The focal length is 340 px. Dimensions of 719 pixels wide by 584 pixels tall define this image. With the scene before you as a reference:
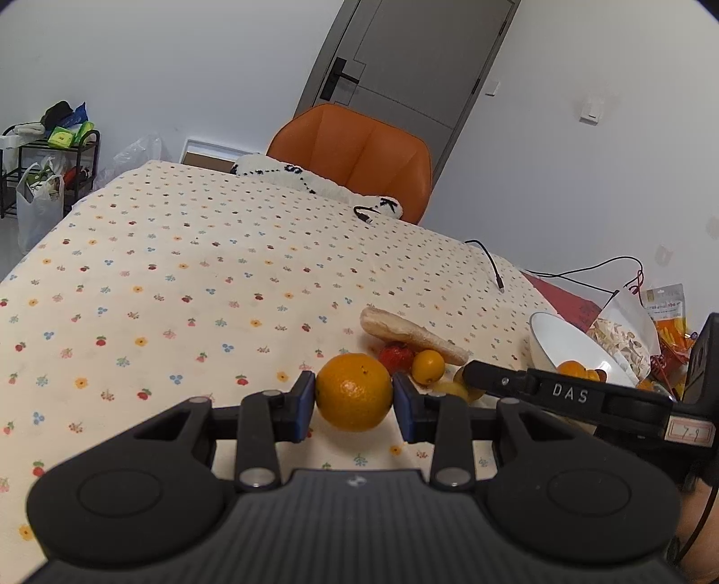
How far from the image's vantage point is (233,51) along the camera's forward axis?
3.899ft

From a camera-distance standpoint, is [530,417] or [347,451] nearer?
[530,417]

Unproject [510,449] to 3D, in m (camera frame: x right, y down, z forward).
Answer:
(0.040, 0.038, 0.073)

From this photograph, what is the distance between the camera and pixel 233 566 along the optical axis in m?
0.036

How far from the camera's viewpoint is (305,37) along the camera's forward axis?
1233mm

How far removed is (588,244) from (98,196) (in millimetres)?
1263

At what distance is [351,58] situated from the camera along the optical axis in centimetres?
134.1

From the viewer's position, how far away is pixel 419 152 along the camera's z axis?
0.899 m

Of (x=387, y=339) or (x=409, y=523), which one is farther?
(x=387, y=339)

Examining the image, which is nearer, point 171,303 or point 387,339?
point 171,303

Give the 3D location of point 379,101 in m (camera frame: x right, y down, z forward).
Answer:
(0.118, -1.029, 1.514)

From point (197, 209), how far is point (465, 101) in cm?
181.0

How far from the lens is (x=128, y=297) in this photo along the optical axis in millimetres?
189

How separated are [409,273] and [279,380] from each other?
0.250 m

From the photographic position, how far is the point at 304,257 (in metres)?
0.332

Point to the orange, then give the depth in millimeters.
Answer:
(354,392), 138 millimeters

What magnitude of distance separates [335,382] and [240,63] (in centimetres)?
169.7

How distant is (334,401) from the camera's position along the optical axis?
139 mm
